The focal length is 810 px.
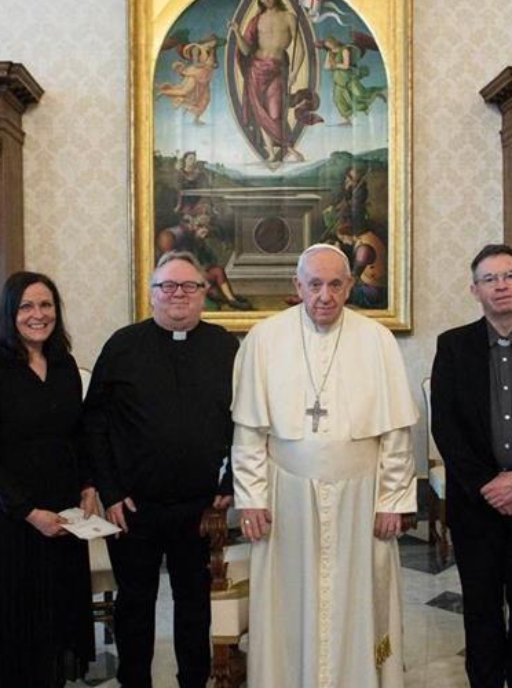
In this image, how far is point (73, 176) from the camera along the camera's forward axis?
20.6 feet

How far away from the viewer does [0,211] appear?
224 inches

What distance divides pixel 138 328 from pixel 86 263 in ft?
10.8

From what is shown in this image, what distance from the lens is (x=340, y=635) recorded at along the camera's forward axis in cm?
286

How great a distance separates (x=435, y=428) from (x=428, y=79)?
4.07m

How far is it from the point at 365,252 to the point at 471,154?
1.14 m

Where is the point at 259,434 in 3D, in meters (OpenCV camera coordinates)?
(0.01, 0.33, 2.99)

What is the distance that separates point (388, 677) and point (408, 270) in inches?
150

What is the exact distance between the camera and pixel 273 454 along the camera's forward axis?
119 inches

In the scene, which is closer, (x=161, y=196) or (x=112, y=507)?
(x=112, y=507)

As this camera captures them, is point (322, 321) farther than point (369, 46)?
No

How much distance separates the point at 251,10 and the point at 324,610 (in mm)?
4909

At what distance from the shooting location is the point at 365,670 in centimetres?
288

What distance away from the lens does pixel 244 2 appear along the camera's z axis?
6.26 m

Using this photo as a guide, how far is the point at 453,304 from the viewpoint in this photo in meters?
6.39

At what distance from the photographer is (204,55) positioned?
627 centimetres

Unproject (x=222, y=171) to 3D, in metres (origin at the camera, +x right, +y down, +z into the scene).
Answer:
(-0.26, -1.34, 6.28)

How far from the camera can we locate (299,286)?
296 cm

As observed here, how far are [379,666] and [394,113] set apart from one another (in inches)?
178

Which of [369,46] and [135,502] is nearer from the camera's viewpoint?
[135,502]

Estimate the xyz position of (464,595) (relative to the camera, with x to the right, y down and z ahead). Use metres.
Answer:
(0.80, 0.96, 3.06)
